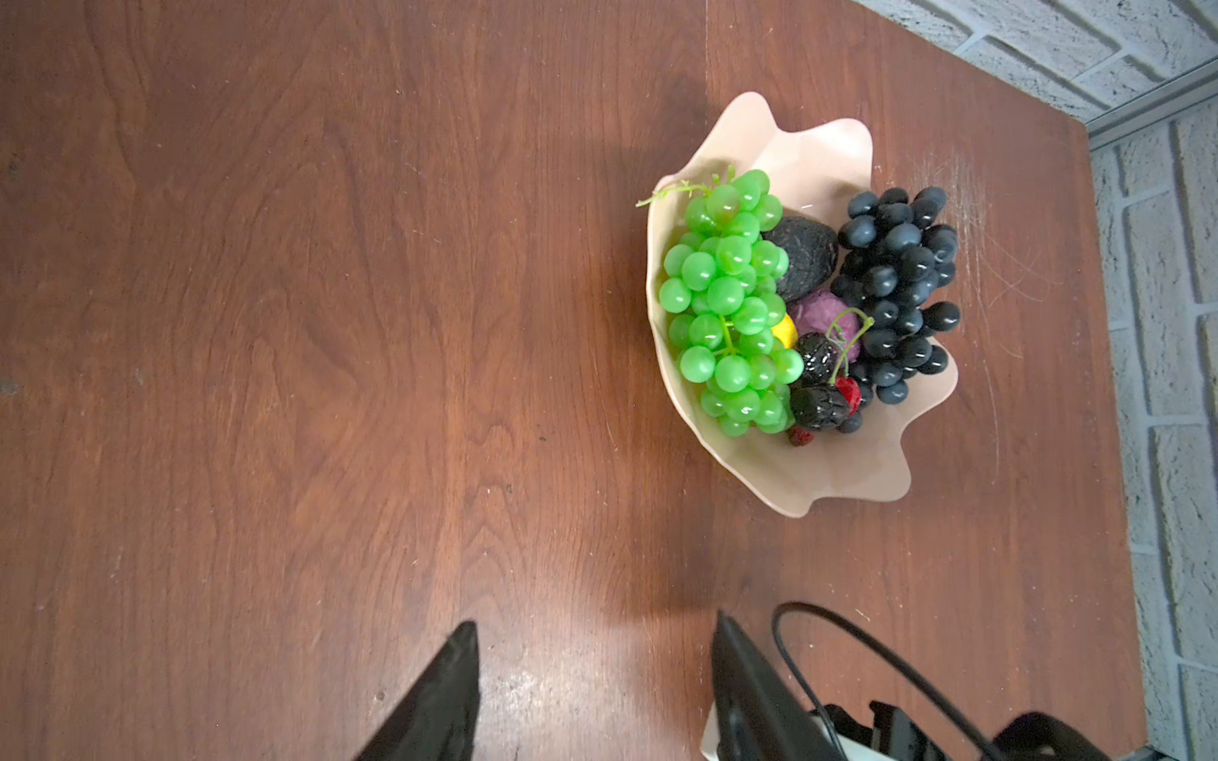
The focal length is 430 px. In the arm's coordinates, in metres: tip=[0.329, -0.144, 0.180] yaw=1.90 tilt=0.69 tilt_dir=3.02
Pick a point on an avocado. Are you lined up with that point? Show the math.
Avocado: at (800, 255)
Spot straight below the gripper: (497, 526)
Error right in the image ≈ 0.174 m
Error up in the image ≈ 0.155 m
Image right, in the arm's axes = (cos(yaw), sin(yaw)) = (cos(1.90), sin(1.90)) = (-0.323, 0.946)
Image up, in the arm's axes = (-sin(yaw), cos(yaw)) = (-0.946, -0.323)
Move = error right × image right + error up × image up = 0.174 × (-0.323, 0.946) + 0.155 × (-0.946, -0.323) = (-0.203, 0.115) m
Goal = tip + move = (0.329, -0.144) + (-0.203, 0.115) = (0.126, -0.029) m
Length of the move = √((-0.203)² + 0.115²) = 0.233 m
Lined up (within 0.02 m)? 0.233 ≥ 0.02, so no
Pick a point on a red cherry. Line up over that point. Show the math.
Red cherry: at (848, 391)
Spot straight below the gripper: (497, 526)
Error right in the image ≈ 0.203 m
Error up in the image ≈ 0.074 m
Image right, in the arm's axes = (cos(yaw), sin(yaw)) = (cos(1.90), sin(1.90)) = (-0.323, 0.946)
Image up, in the arm's axes = (-sin(yaw), cos(yaw)) = (-0.946, -0.323)
Move = error right × image right + error up × image up = 0.203 × (-0.323, 0.946) + 0.074 × (-0.946, -0.323) = (-0.136, 0.168) m
Goal = tip + move = (0.329, -0.144) + (-0.136, 0.168) = (0.193, 0.024) m
Length of the move = √((-0.136)² + 0.168²) = 0.216 m
Lined up before moving (within 0.02 m)? 0.216 ≥ 0.02, so no
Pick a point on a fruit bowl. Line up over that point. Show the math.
Fruit bowl: at (823, 486)
Spot straight below the gripper: (497, 526)
Error right in the image ≈ 0.200 m
Error up in the image ≈ 0.019 m
Image right, in the arm's axes = (cos(yaw), sin(yaw)) = (cos(1.90), sin(1.90)) = (-0.323, 0.946)
Image up, in the arm's axes = (-sin(yaw), cos(yaw)) = (-0.946, -0.323)
Move = error right × image right + error up × image up = 0.200 × (-0.323, 0.946) + 0.019 × (-0.946, -0.323) = (-0.083, 0.183) m
Goal = tip + move = (0.329, -0.144) + (-0.083, 0.183) = (0.246, 0.039) m
Length of the move = √((-0.083)² + 0.183²) = 0.201 m
Lined up before moving (within 0.02 m)? 0.201 ≥ 0.02, so no
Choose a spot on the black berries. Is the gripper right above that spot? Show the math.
Black berries: at (816, 356)
Spot straight below the gripper: (497, 526)
Error right in the image ≈ 0.174 m
Error up in the image ≈ 0.093 m
Image right, in the arm's axes = (cos(yaw), sin(yaw)) = (cos(1.90), sin(1.90)) = (-0.323, 0.946)
Image up, in the arm's axes = (-sin(yaw), cos(yaw)) = (-0.946, -0.323)
Move = error right × image right + error up × image up = 0.174 × (-0.323, 0.946) + 0.093 × (-0.946, -0.323) = (-0.144, 0.135) m
Goal = tip + move = (0.329, -0.144) + (-0.144, 0.135) = (0.185, -0.009) m
Length of the move = √((-0.144)² + 0.135²) = 0.197 m
Lined up (within 0.02 m)? 0.197 ≥ 0.02, so no
